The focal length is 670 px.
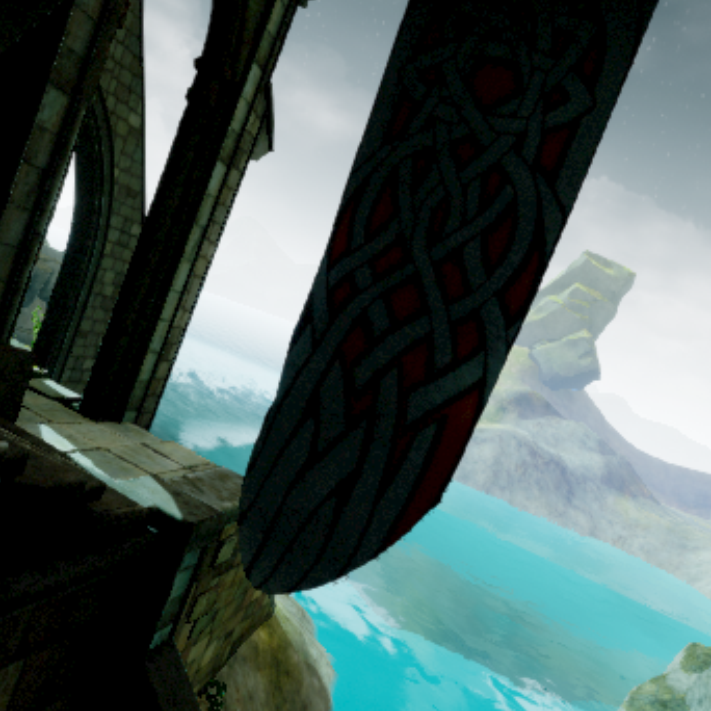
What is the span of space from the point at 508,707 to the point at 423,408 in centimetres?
1679

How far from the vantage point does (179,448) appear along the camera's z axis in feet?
30.7

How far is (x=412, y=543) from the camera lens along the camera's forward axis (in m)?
43.5

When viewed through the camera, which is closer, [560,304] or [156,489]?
[156,489]

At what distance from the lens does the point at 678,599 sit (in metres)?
44.4

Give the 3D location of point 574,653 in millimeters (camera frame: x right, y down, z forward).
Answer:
(11253, 15646, 36438)

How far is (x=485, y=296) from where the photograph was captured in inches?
179

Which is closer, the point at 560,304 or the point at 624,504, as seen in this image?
the point at 624,504

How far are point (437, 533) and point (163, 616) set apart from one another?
128 feet

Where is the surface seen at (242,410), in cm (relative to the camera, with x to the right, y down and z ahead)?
(-1288, 618, 7327)

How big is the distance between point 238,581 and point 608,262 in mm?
79924

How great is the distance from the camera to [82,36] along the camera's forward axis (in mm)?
6355

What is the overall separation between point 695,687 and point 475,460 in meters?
38.1

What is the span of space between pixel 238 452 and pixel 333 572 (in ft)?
167

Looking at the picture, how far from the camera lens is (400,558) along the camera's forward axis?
1667 inches

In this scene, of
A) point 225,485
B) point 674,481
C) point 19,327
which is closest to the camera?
point 225,485

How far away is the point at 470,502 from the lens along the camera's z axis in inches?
1894

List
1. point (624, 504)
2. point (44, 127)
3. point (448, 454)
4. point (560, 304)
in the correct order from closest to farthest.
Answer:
point (448, 454) < point (44, 127) < point (624, 504) < point (560, 304)

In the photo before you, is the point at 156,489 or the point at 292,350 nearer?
the point at 292,350

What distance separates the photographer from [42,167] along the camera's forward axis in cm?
647

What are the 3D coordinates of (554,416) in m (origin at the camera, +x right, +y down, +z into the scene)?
(16.76, 5.33, 60.03)

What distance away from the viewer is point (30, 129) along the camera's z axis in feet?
20.1

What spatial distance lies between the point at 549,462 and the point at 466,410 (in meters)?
50.9
